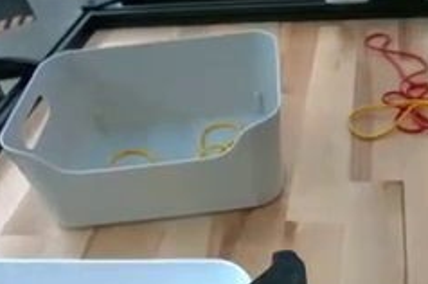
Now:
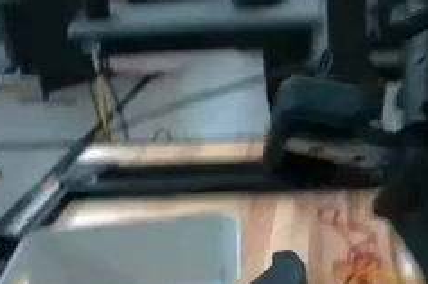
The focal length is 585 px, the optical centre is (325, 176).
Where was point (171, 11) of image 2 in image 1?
out of view
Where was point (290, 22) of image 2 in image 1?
out of view
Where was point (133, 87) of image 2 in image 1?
out of view
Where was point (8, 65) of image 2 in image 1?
out of view
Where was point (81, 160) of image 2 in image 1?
out of view
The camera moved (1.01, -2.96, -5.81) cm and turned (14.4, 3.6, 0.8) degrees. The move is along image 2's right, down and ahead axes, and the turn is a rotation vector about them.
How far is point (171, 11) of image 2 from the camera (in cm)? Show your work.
Match in image 1: out of view, so can't triangulate
Depth ≈ 113.2 cm
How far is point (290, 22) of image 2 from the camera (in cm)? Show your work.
Match in image 1: out of view, so can't triangulate
Depth ≈ 104.0 cm
